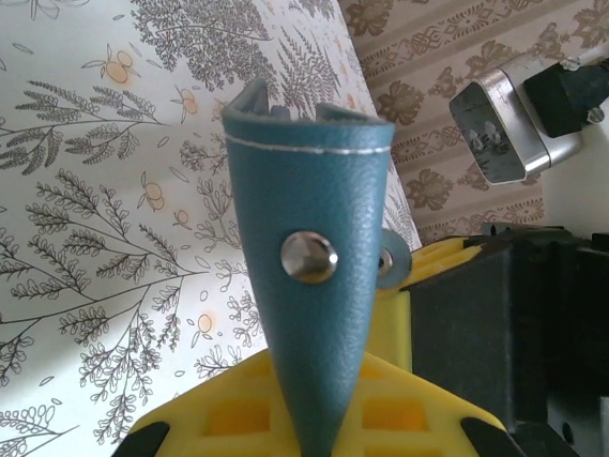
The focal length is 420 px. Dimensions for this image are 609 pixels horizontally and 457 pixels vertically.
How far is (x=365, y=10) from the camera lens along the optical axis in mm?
610

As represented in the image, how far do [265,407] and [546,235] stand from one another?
11.1cm

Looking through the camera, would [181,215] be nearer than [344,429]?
No

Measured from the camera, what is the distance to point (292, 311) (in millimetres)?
56

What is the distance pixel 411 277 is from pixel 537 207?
53.4 centimetres

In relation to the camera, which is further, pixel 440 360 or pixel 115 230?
pixel 115 230

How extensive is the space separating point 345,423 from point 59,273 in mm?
133

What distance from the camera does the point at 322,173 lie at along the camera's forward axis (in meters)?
0.049

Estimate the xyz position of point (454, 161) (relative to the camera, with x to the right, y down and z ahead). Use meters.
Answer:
(0.224, -0.101, 0.620)

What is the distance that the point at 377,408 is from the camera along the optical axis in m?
0.070

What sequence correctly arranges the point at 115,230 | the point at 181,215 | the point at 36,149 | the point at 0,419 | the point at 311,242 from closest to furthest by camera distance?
the point at 311,242, the point at 0,419, the point at 36,149, the point at 115,230, the point at 181,215

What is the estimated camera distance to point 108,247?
0.173 m

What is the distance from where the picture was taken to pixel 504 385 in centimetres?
13.0

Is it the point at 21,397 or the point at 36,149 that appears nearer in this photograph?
the point at 21,397

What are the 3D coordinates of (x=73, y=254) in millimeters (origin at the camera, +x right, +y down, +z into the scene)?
(-89, 10, 160)

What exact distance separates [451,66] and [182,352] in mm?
552

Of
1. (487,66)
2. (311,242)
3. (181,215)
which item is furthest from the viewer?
(487,66)

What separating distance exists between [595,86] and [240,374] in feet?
0.457

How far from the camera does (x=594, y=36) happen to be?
19.80 inches

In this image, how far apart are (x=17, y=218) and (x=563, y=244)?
18.3 centimetres

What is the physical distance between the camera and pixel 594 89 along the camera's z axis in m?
0.132

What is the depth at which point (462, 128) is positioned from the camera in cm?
17.6

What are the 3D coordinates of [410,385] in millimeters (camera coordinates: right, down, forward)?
(18, 27, 73)
